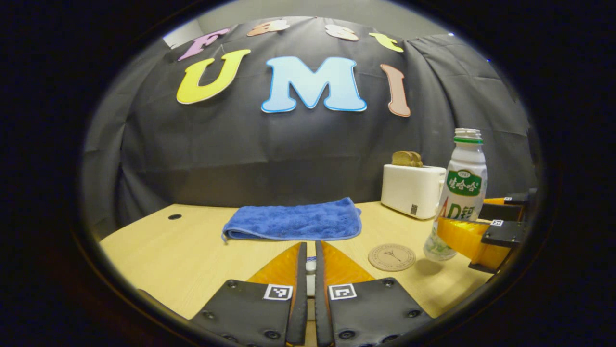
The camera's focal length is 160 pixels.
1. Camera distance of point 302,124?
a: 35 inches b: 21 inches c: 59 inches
b
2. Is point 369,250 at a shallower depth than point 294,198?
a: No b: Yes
b
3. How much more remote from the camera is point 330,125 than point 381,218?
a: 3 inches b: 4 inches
b
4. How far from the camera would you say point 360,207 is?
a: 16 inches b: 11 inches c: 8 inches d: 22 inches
d
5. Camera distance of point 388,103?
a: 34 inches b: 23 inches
b
